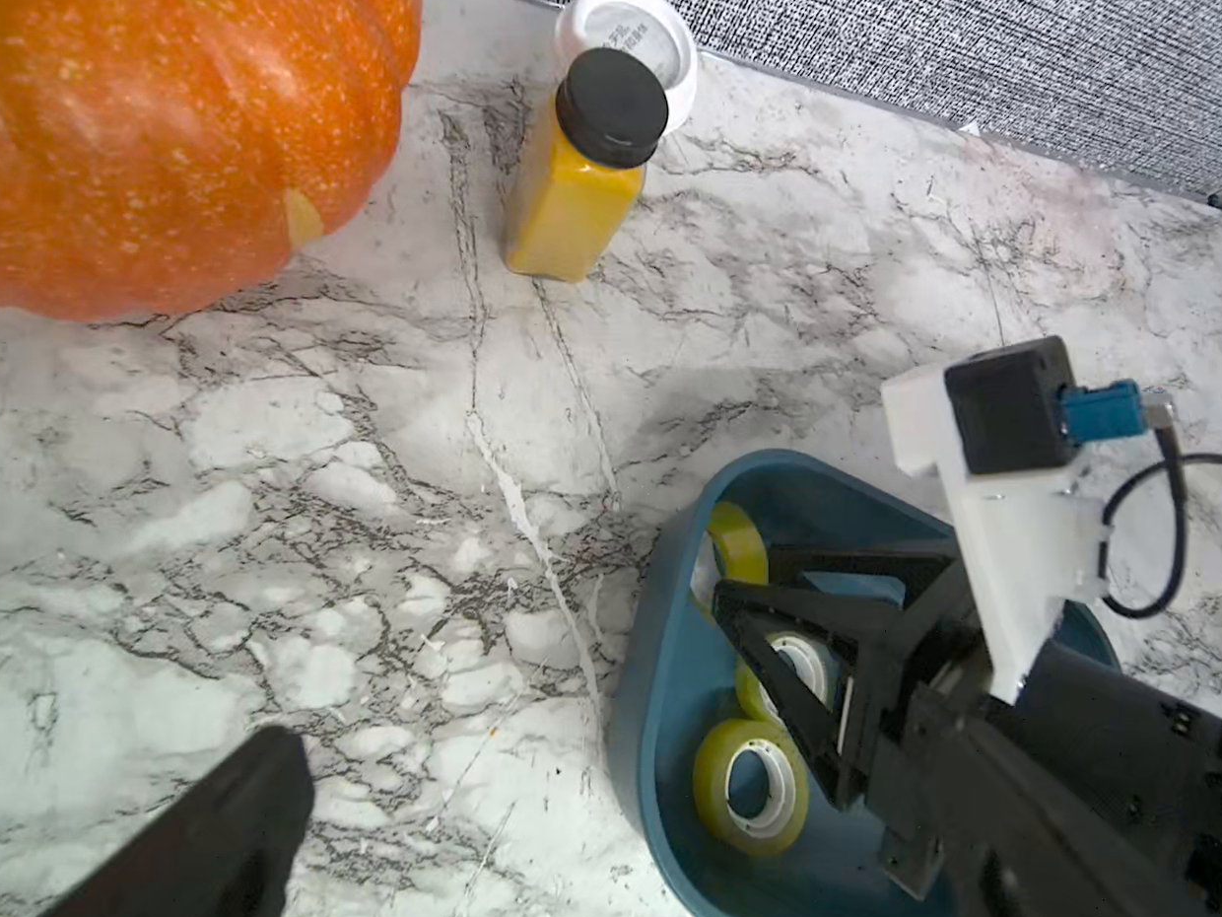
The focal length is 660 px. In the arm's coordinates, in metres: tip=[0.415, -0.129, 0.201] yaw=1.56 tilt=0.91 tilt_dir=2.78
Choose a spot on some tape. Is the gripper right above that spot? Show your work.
Tape: pixel (757, 831)
Where the gripper would land: (417, 690)
Gap right in the image ≈ 0.139 m
Gap up in the image ≈ -0.053 m
Image right, in the arm's axes = (cos(yaw), sin(yaw)) = (cos(1.56), sin(1.56)) = (0.011, 1.000)
Image up, in the arm's axes = (-sin(yaw), cos(yaw)) = (-1.000, 0.011)
Move = gap right × image right + gap up × image up = 0.139 × (0.011, 1.000) + (-0.053) × (-1.000, 0.011) = (0.055, 0.138) m
New position = tip + move = (0.415, -0.129) + (0.055, 0.138) = (0.470, 0.009) m
Length of the move = √(0.055² + 0.138²) = 0.149 m
Lined up (within 0.02 m)? 0.149 ≥ 0.02, so no
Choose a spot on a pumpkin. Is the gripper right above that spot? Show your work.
Pumpkin: pixel (33, 80)
Where the gripper would land: (417, 690)
Gap right in the image ≈ -0.119 m
Gap up in the image ≈ 0.133 m
Image right, in the arm's axes = (cos(yaw), sin(yaw)) = (cos(1.56), sin(1.56)) = (0.011, 1.000)
Image up, in the arm's axes = (-sin(yaw), cos(yaw)) = (-1.000, 0.011)
Move = gap right × image right + gap up × image up = -0.119 × (0.011, 1.000) + 0.133 × (-1.000, 0.011) = (-0.134, -0.118) m
New position = tip + move = (0.415, -0.129) + (-0.134, -0.118) = (0.281, -0.247) m
Length of the move = √((-0.134)² + (-0.118)²) = 0.179 m
Lined up (within 0.02 m)? 0.179 ≥ 0.02, so no
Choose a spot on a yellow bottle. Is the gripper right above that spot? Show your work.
Yellow bottle: pixel (599, 125)
Where the gripper would land: (417, 690)
Gap right in the image ≈ 0.031 m
Gap up in the image ≈ 0.178 m
Image right, in the arm's axes = (cos(yaw), sin(yaw)) = (cos(1.56), sin(1.56)) = (0.011, 1.000)
Image up, in the arm's axes = (-sin(yaw), cos(yaw)) = (-1.000, 0.011)
Move = gap right × image right + gap up × image up = 0.031 × (0.011, 1.000) + 0.178 × (-1.000, 0.011) = (-0.178, 0.033) m
New position = tip + move = (0.415, -0.129) + (-0.178, 0.033) = (0.237, -0.096) m
Length of the move = √((-0.178)² + 0.033²) = 0.181 m
Lined up (within 0.02 m)? 0.181 ≥ 0.02, so no
